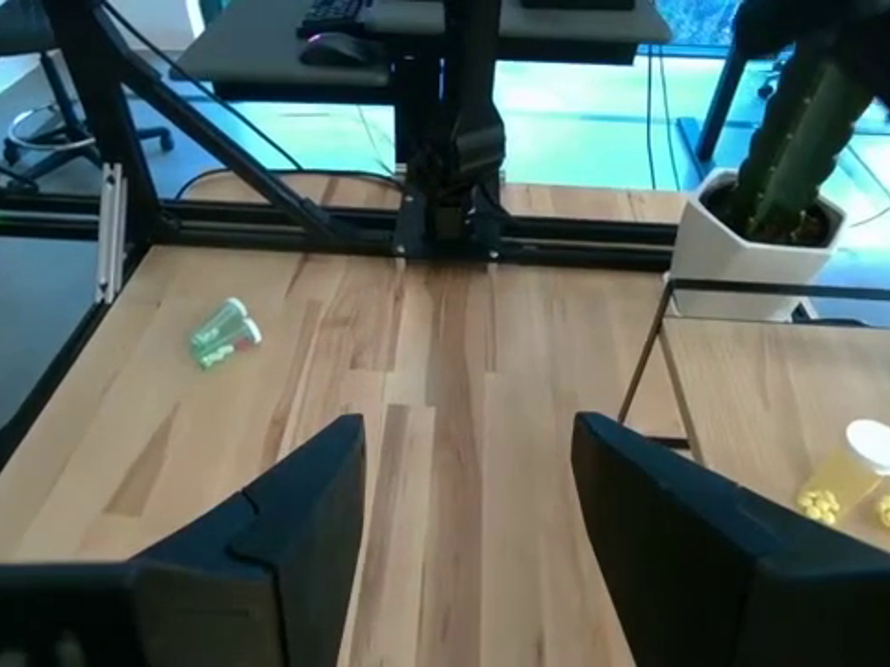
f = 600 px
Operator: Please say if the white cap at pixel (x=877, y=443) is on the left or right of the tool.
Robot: Right.
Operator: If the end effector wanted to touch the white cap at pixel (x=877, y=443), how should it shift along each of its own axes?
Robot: Right 20.2 cm, then down 9.1 cm, then forward 14.6 cm.
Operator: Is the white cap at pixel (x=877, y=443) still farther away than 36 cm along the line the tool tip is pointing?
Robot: No.
